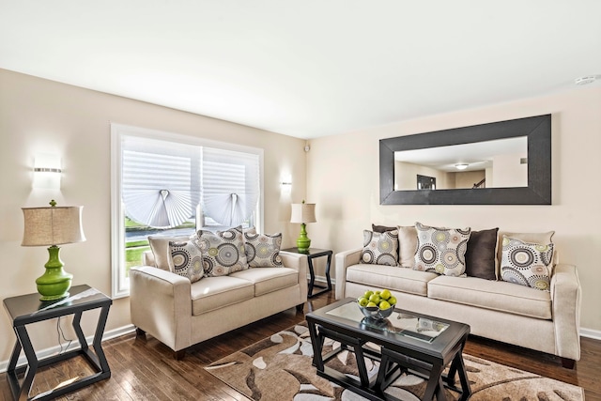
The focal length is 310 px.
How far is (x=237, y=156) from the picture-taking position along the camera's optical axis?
427 cm

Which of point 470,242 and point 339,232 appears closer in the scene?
point 470,242

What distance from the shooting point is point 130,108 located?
3217mm

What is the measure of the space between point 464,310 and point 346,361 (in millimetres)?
1257

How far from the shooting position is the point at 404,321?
2.25 meters

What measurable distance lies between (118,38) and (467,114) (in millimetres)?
3564

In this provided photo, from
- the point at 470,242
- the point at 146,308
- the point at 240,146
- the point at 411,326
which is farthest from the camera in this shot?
the point at 240,146

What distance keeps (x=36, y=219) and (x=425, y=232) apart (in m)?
3.63

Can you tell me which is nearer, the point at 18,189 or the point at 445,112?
the point at 18,189

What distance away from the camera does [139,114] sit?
129 inches

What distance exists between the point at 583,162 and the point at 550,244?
91 cm

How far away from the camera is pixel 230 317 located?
292cm

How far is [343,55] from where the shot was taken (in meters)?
2.33

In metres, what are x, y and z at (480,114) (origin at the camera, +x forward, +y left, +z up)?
(3.60, -2.07, 1.00)

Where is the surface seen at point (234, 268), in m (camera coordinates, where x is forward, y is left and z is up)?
(3.42, 0.73, -0.74)

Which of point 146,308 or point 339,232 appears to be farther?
point 339,232

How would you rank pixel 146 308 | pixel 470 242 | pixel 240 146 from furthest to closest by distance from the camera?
pixel 240 146
pixel 470 242
pixel 146 308

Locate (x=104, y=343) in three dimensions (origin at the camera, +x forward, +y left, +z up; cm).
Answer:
(292, 183, -134)

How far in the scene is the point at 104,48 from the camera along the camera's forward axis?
2168 mm

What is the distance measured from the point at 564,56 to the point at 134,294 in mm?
4132

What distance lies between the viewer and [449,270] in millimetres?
3309

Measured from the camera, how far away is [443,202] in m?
3.87

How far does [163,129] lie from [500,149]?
3767 mm
